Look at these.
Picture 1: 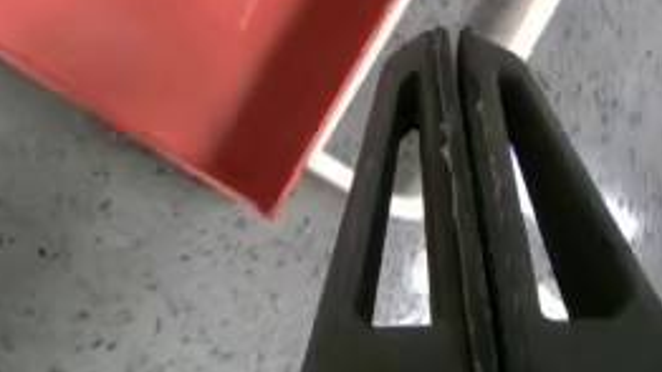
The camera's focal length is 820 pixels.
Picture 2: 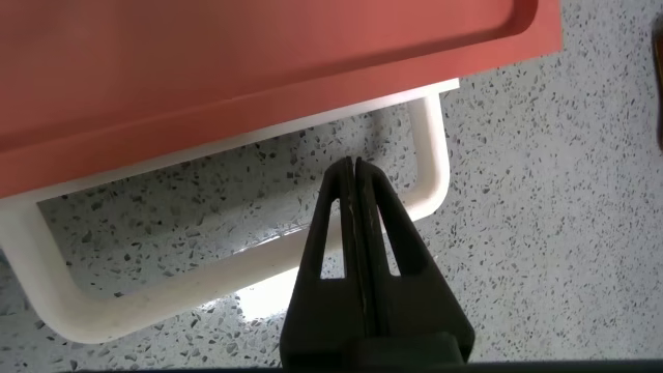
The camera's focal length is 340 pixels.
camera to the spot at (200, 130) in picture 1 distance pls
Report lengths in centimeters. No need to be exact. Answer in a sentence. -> The distance from the camera to the spot at (200, 130) in picture 1 is 30 centimetres.
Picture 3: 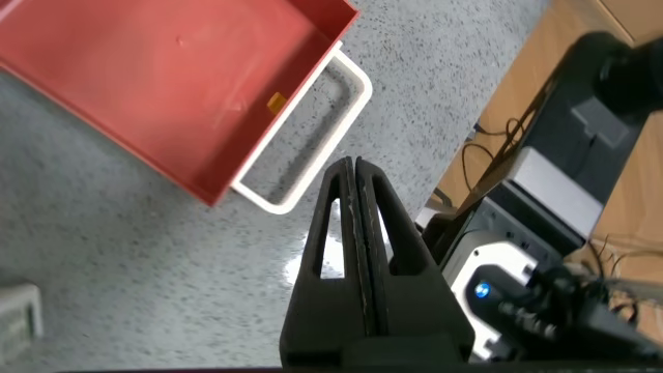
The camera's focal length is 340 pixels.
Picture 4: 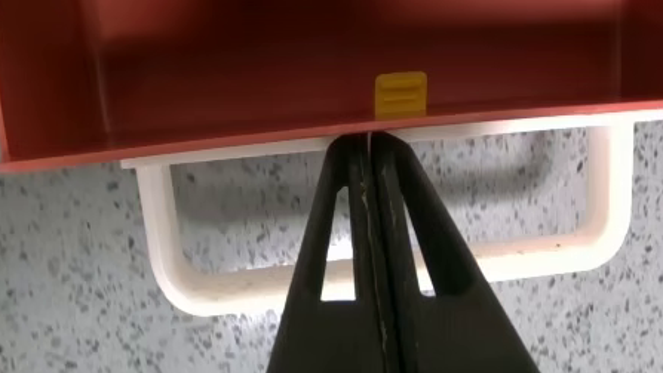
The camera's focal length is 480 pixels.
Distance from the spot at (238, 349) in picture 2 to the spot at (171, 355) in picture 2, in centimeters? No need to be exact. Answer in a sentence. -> The distance separating the spot at (171, 355) in picture 2 and the spot at (238, 349) in picture 2 is roughly 3 centimetres.
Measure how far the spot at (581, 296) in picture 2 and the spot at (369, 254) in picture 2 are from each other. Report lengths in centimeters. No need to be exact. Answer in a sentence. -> distance from the spot at (581, 296) in picture 2 to the spot at (369, 254) in picture 2 is roughly 27 centimetres
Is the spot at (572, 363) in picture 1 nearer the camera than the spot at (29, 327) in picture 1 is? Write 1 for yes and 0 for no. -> 1
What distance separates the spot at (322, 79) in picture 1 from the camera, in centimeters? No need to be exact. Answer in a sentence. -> Measured from the camera, the spot at (322, 79) in picture 1 is 30 centimetres away.
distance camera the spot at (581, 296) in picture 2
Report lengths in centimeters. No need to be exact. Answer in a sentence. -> The distance from the camera to the spot at (581, 296) in picture 2 comes out to 26 centimetres.
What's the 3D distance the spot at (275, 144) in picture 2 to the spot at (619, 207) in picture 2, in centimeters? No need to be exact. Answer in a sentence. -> Taking depth into account, the spot at (275, 144) in picture 2 and the spot at (619, 207) in picture 2 are 28 centimetres apart.
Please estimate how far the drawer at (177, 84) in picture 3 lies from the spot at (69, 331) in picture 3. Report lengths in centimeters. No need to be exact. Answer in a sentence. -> From the drawer at (177, 84) in picture 3 to the spot at (69, 331) in picture 3 it is 21 centimetres.
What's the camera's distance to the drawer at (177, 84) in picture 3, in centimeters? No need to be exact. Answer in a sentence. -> The drawer at (177, 84) in picture 3 is at a depth of 28 centimetres.
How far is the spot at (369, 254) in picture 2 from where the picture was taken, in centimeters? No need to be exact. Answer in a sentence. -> From where the picture was taken, the spot at (369, 254) in picture 2 is about 8 centimetres away.
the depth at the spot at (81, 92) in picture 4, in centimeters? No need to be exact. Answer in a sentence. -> The camera is separated from the spot at (81, 92) in picture 4 by 14 centimetres.
